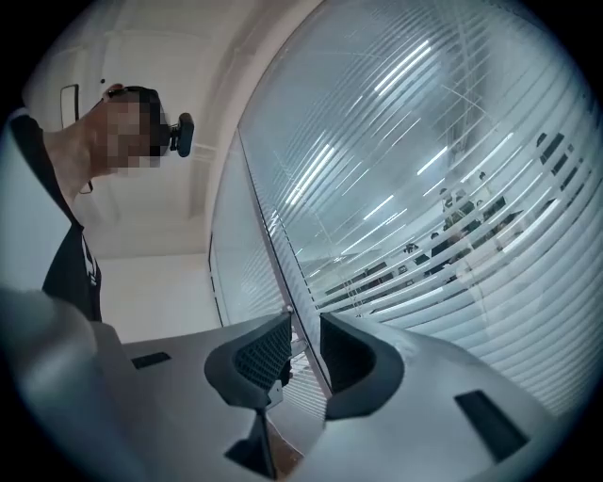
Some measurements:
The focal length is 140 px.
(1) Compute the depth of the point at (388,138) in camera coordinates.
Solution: 6.8in
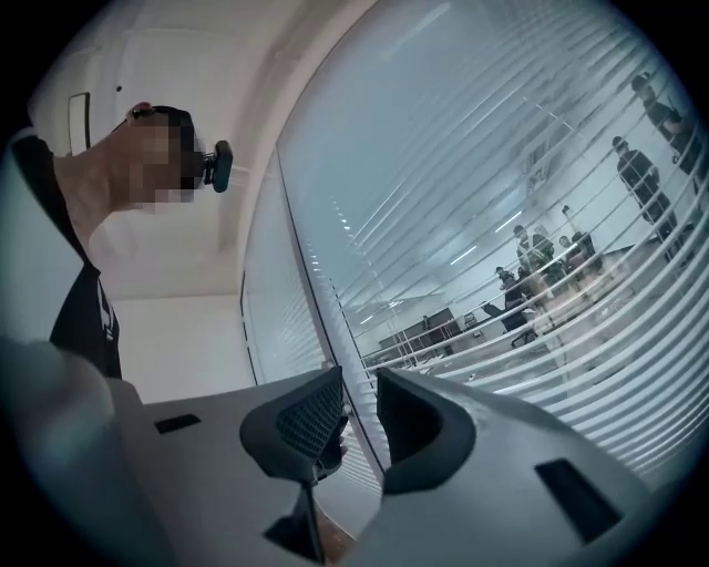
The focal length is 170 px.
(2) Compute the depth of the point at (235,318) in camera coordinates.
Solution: 62.6in
